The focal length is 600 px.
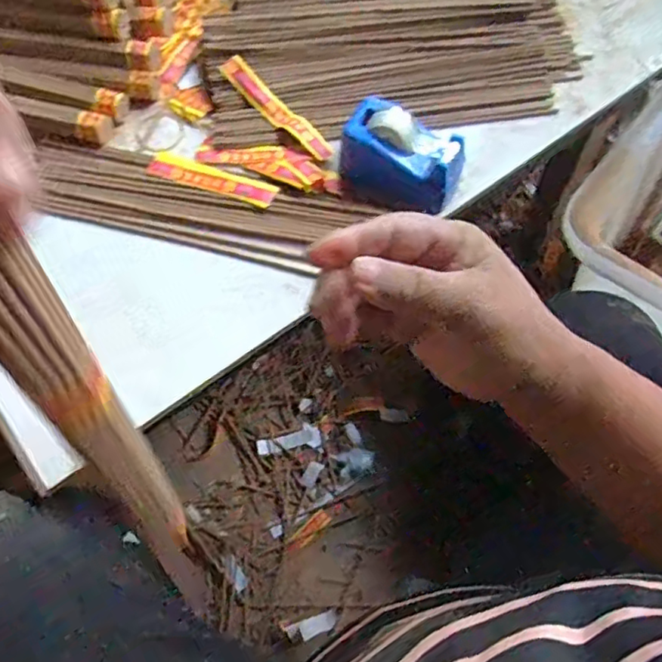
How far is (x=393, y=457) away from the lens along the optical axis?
83.1 centimetres

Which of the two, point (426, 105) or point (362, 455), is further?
point (362, 455)

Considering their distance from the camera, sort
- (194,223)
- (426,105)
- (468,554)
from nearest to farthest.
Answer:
(194,223) → (426,105) → (468,554)

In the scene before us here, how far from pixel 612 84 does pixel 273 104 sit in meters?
0.315

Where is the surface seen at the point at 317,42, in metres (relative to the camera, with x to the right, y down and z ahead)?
(-0.013, -0.282, 0.591)

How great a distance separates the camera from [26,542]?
386 millimetres

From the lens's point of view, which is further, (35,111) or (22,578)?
(35,111)

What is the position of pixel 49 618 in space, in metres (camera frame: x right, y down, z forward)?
(-0.169, 0.172, 0.362)

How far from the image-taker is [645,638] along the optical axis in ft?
0.707

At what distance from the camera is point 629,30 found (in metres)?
0.599

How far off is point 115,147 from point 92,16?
121mm

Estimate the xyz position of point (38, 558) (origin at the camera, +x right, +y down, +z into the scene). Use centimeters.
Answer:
(-18.6, 14.4, 38.3)

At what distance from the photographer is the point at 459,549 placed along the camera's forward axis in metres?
0.779

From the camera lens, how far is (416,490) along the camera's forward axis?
0.812 metres

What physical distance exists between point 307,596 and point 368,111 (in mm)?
599

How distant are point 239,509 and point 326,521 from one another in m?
0.119

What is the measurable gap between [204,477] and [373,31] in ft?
1.962

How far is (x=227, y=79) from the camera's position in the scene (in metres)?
0.545

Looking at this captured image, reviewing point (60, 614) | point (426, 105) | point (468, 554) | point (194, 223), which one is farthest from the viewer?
point (468, 554)

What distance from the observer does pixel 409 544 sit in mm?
795

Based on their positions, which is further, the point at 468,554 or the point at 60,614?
the point at 468,554

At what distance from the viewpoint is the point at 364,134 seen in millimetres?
490

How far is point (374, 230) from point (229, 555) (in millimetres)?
641
